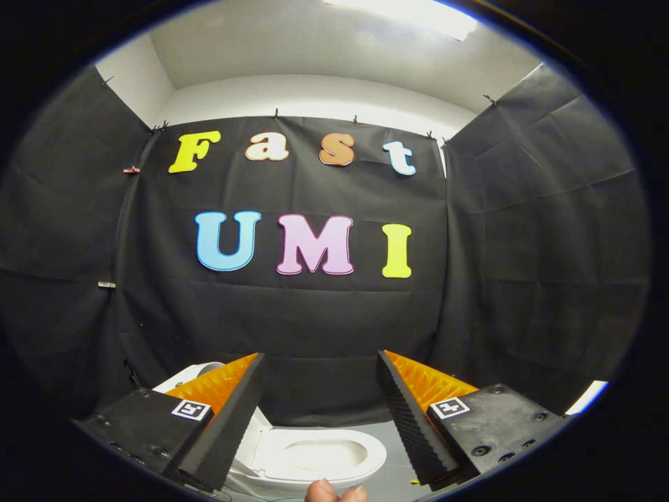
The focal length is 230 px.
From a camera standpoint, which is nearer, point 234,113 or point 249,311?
point 249,311

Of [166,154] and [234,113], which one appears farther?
[234,113]

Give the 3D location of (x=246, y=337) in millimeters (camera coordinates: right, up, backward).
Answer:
(-400, -452, -917)

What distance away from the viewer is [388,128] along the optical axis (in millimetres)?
1354

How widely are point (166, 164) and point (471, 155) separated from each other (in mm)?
1855

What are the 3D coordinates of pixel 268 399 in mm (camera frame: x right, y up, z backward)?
(-325, -860, -883)

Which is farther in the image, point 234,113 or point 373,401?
point 234,113

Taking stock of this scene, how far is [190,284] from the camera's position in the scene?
89.8cm

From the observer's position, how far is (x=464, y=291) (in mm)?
1081

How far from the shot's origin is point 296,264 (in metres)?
1.029

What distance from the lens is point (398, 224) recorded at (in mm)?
1195

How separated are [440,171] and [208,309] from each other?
1672 millimetres

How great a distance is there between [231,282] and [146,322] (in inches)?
21.93

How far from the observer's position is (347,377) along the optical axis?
3.234 feet

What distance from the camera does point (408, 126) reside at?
1434 mm

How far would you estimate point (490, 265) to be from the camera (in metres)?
0.948

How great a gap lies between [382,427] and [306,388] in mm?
598
